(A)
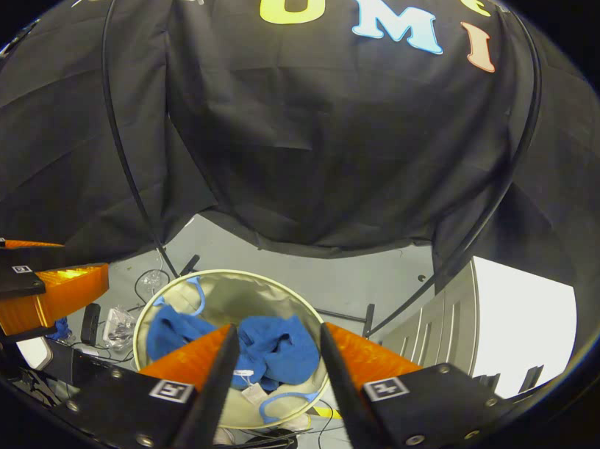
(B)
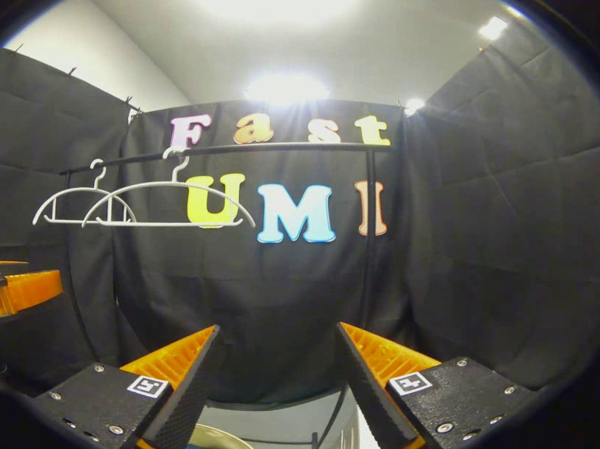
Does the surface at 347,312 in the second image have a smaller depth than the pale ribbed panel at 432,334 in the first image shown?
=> no
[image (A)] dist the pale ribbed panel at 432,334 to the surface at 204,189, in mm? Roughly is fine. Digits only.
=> 1142
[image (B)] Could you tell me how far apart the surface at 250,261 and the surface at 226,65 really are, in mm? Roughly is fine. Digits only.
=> 2482
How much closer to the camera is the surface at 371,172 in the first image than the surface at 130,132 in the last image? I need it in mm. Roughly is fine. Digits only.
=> 197
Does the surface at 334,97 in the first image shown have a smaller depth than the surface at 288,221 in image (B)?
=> yes
